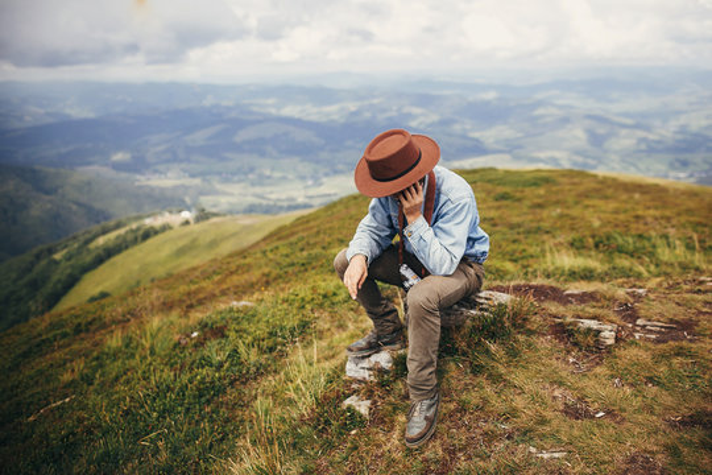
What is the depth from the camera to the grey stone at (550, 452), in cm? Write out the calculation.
Edges: (528, 451), (566, 455)
Actual size across the view ≈ 35.4 cm
Size in the image = √((566 − 528)² + (455 − 451)²) = 38 px
Focal length ≈ 340 px
Distance = focal length × actual size / size in the image = 340 × 35.4 / 38 = 316.7 cm
